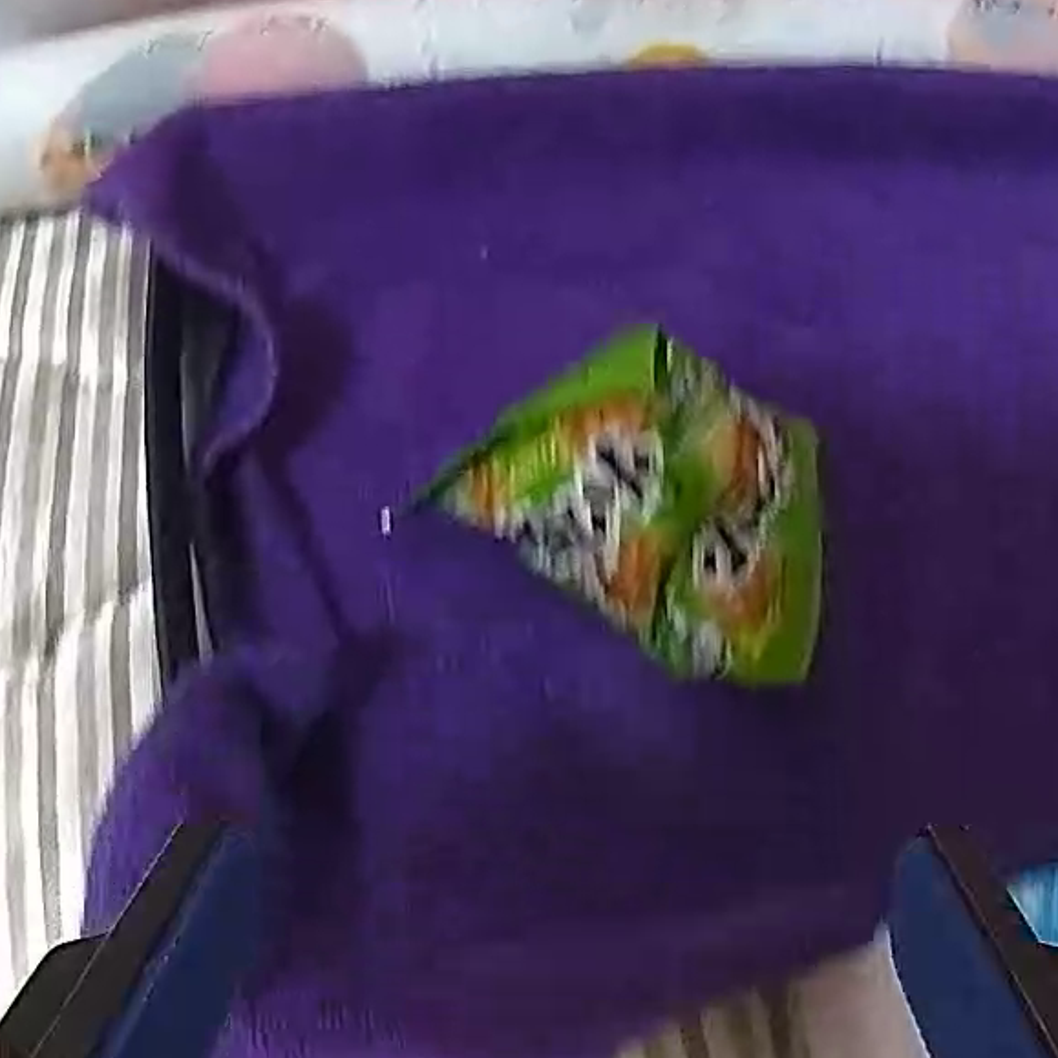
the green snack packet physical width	0.05 metres.
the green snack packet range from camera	0.19 metres.
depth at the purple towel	0.20 metres.
